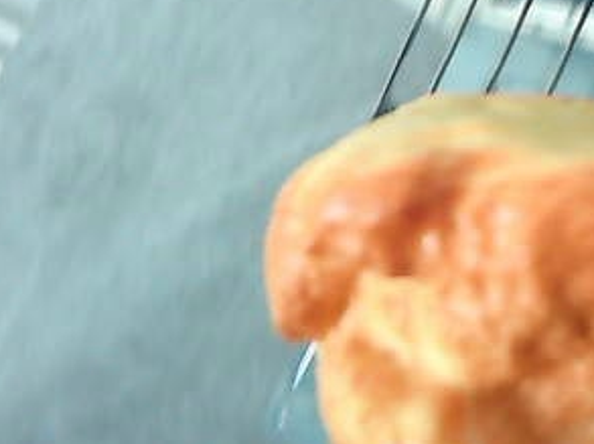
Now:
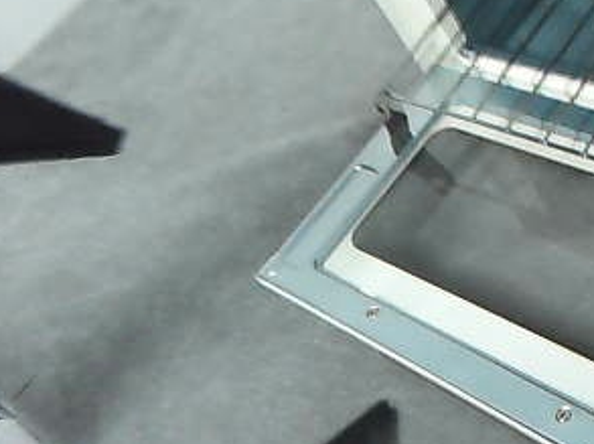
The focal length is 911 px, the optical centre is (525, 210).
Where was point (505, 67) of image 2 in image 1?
[579, 15]
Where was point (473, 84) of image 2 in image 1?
[529, 53]
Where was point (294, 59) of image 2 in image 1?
[299, 11]
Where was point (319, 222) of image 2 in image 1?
hidden
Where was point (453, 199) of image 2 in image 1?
hidden
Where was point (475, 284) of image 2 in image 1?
hidden
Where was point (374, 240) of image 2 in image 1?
hidden
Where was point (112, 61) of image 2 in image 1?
[101, 41]
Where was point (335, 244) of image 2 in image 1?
hidden
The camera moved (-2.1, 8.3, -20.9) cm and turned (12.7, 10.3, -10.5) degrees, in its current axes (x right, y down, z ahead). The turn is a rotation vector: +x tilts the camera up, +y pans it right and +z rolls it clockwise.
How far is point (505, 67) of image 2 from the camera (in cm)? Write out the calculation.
Same point in image 1: (579, 15)
Lens distortion: small
Corrected for the turn = (579, 15) rotated by (-12.7, -10.3, 10.5) degrees = (431, 217)
Shift in y = 217 − 67 = 150 px
Pixels from centre = 217 − 210 = 7 px
Depth = (focal length × move down − pixels from centre × move ahead) ÷ shift = (911 × 8.3 − 7 × (-20.9)) ÷ 150 = (7561.3 − (-146.3)) ÷ 150 = 7707.6 ÷ 150 = 51.4 cm
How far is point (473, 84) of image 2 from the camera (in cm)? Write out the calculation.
Same point in image 1: (529, 53)
Lens distortion: small
Corrected for the turn = (529, 53) rotated by (-12.7, -10.3, 10.5) degrees = (375, 243)
Shift in y = 243 − 84 = 159 px
Pixels from centre = 243 − 210 = 33 px
Depth = (focal length × move down − pixels from centre × move ahead) ÷ shift = (911 × 8.3 − 33 × (-20.9)) ÷ 159 = (7561.3 − (-689.7)) ÷ 159 = 8251 ÷ 159 = 51.9 cm
